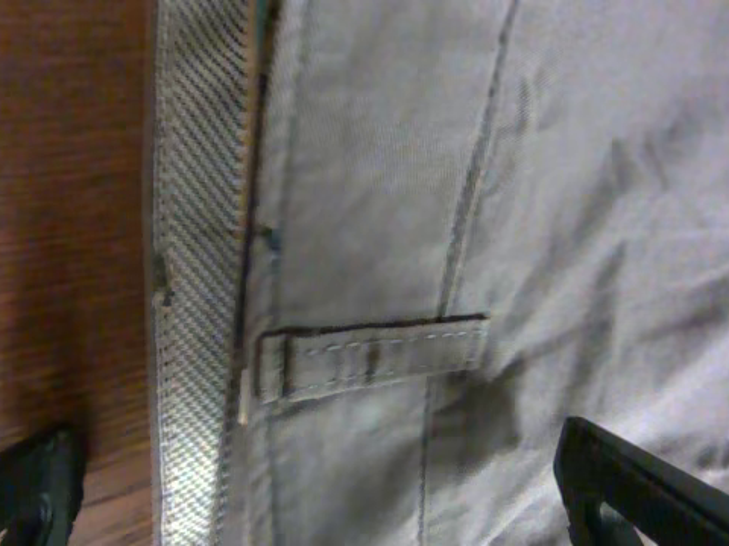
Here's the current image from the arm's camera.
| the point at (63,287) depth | 3.7 in |
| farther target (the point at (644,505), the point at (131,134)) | the point at (131,134) |
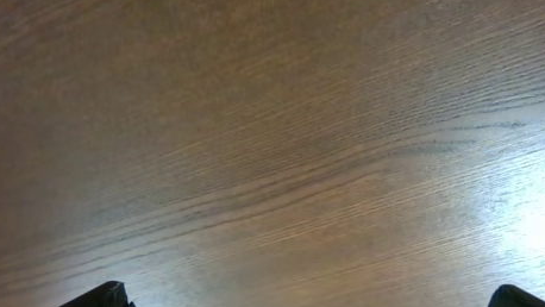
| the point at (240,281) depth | 12.9 in |
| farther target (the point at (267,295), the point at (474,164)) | the point at (267,295) |
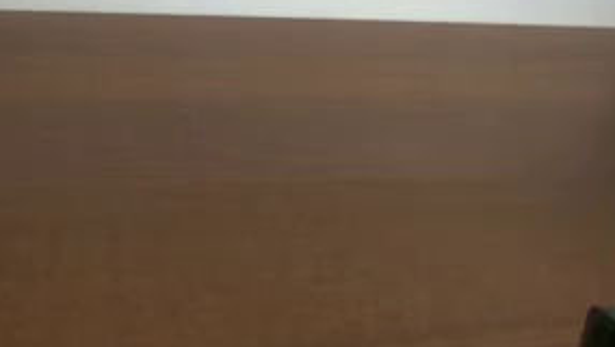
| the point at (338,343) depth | 13.5 in |
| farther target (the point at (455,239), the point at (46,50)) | the point at (46,50) |
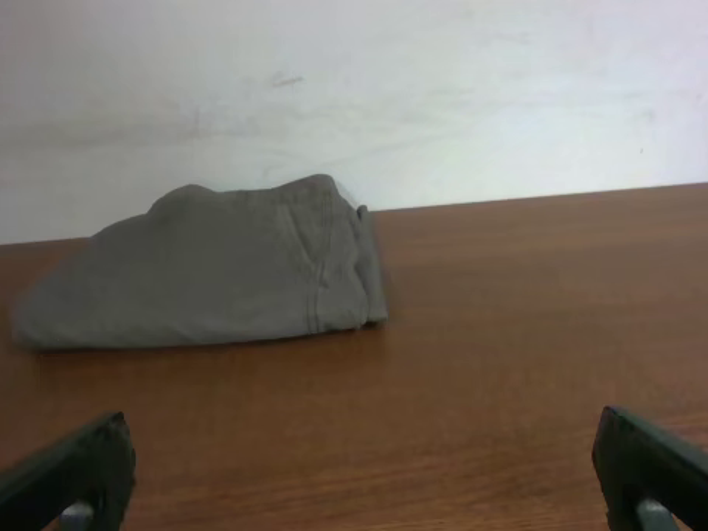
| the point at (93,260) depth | 17.1 in |
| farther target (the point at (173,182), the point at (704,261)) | the point at (173,182) |
